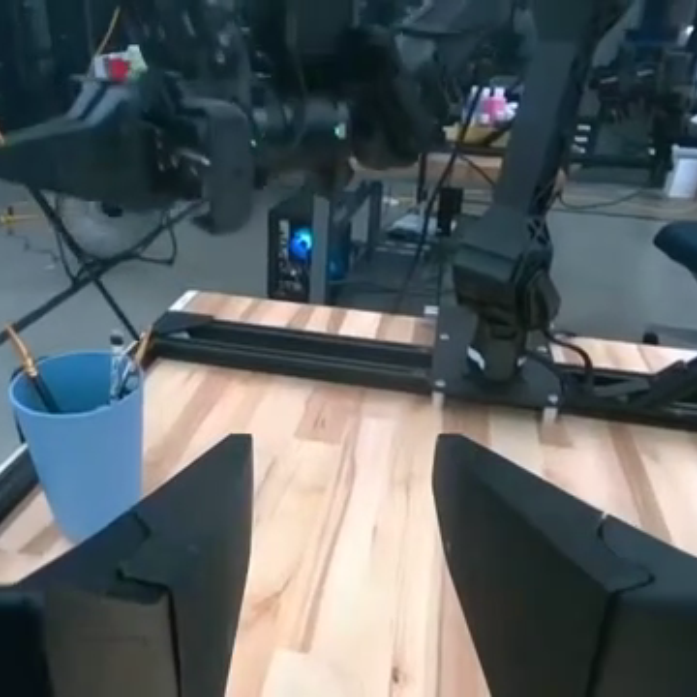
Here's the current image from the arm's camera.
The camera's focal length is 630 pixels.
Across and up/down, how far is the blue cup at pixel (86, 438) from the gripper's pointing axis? 6 in to the left / 5 in down
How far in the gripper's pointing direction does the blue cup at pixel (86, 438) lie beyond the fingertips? 10 in
